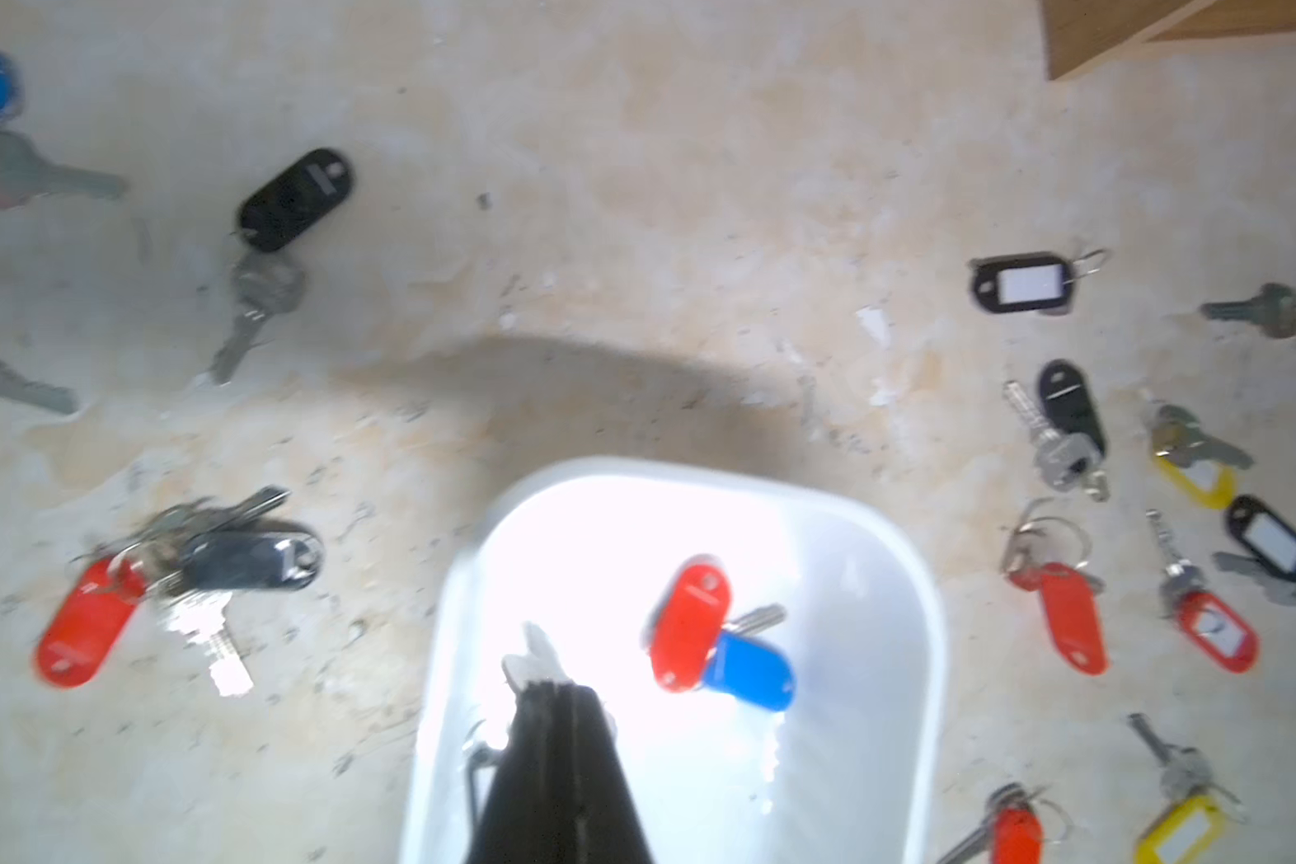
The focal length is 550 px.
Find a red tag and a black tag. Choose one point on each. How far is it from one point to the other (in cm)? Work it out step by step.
Red tag: pixel (100, 604), depth ≈ 20.6 cm
Black tag: pixel (314, 185), depth ≈ 21.4 cm
Difference across the image ≈ 16.8 cm
Depth difference = 21.4 − 20.6 = 0.8 cm
Distance = √(difference across the image² + depth difference²) = √(16.8² + 0.8²) = 16.8 cm
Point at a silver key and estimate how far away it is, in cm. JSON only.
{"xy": [270, 278], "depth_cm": 21.5}
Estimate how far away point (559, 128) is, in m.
0.228
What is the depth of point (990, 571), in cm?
24.9
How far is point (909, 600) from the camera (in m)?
0.178
